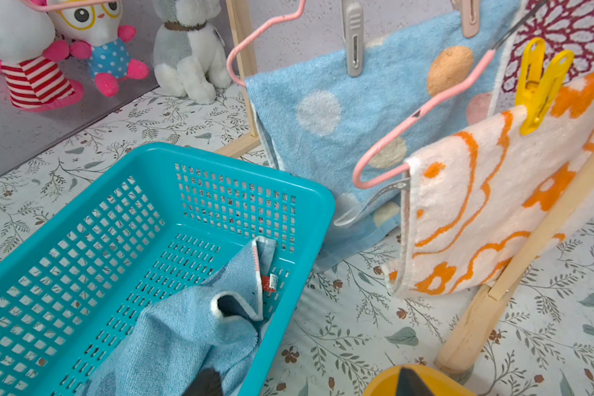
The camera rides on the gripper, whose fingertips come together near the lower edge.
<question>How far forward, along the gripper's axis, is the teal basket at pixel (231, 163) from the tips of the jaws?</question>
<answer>284 millimetres</answer>
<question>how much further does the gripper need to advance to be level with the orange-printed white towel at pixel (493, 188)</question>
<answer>166 millimetres</answer>
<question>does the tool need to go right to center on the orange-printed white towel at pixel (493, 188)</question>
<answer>yes</answer>
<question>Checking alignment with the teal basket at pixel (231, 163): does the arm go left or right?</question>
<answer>left</answer>
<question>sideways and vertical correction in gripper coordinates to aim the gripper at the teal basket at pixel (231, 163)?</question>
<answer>91 millimetres to the left and 29 millimetres down</answer>
